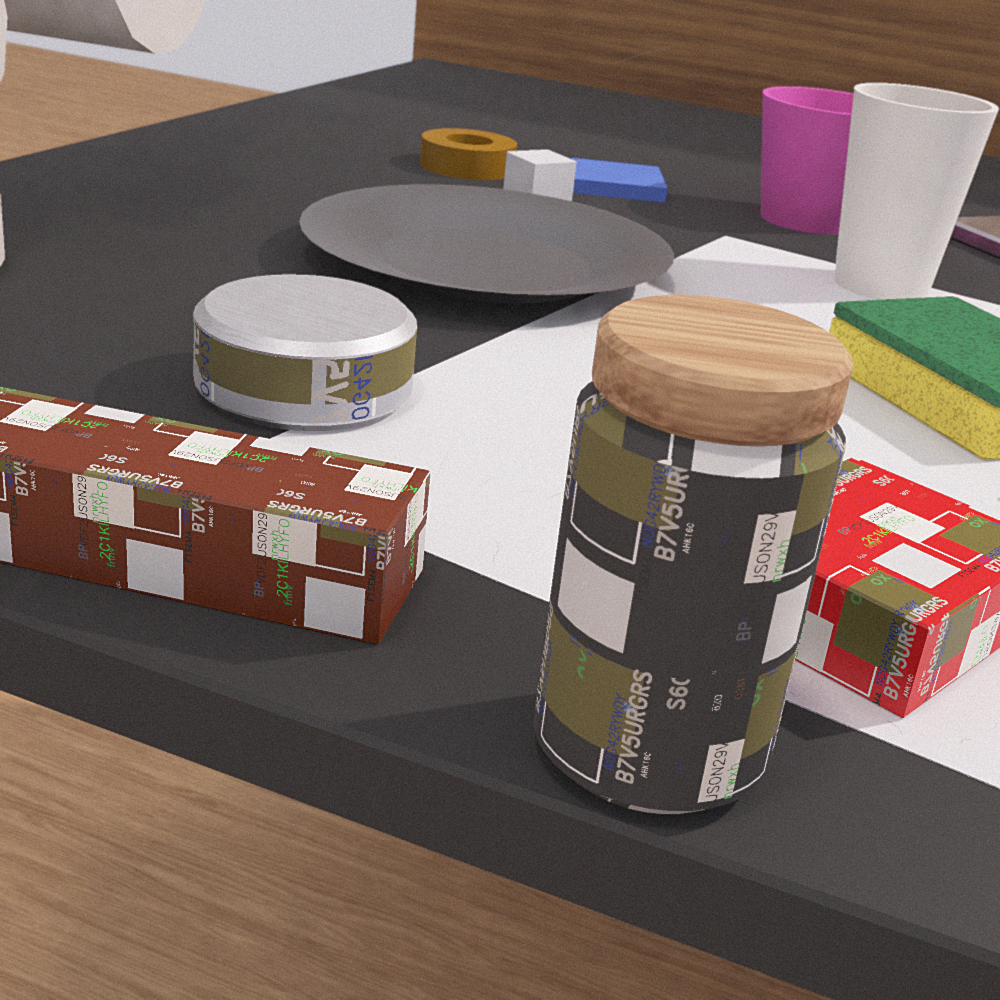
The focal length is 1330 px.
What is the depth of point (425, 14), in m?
1.264
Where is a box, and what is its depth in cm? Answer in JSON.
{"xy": [901, 589], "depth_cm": 36.8}
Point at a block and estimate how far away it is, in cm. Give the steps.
Position in the image: (540, 173)
Edge pixels: (506, 166), (573, 178)
Size in the image = sqrt((573 - 506)**2 + (178 - 166)**2) = 68 px
Real size ~ 4.1 cm
Distance from the camera = focal length * real size / size in the image = 1330 * 4.1 / 68 = 80.2 cm
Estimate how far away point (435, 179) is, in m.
0.857
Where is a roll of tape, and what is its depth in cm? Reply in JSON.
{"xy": [465, 153], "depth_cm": 85.8}
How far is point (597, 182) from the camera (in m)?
0.858
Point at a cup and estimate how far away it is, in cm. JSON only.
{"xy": [804, 157], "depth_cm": 80.6}
